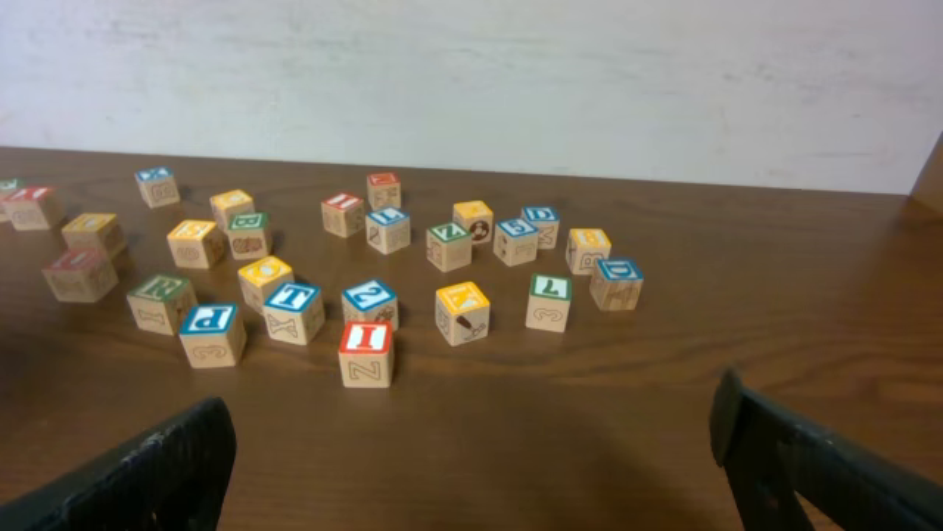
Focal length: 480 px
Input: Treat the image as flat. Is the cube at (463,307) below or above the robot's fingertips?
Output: above
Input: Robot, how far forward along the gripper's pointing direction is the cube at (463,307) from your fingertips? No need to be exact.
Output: 22 centimeters
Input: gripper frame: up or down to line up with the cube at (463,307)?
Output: down
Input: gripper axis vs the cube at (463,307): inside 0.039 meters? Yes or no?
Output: no
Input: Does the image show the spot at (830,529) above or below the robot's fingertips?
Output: below
